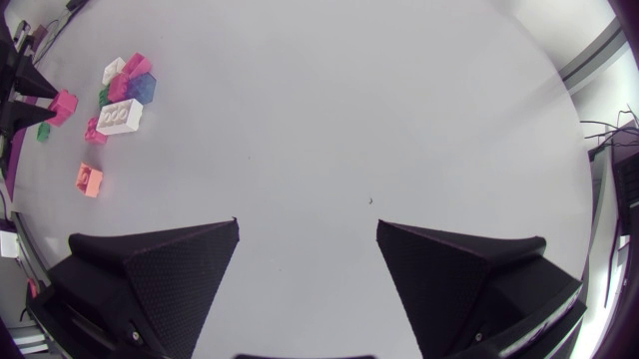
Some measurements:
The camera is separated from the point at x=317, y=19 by 23cm.
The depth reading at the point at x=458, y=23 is 25cm.
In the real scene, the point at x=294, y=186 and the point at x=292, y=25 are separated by 19cm, point to point.
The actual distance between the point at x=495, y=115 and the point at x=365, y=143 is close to 19cm.
